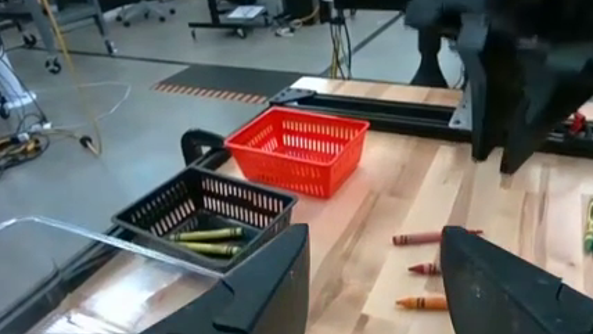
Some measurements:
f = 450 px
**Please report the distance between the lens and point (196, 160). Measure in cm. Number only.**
62.6

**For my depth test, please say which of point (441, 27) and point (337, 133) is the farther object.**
point (337, 133)

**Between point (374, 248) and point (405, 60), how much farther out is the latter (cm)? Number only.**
278.1

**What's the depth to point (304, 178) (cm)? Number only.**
53.3

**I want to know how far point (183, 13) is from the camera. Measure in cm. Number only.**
535.5

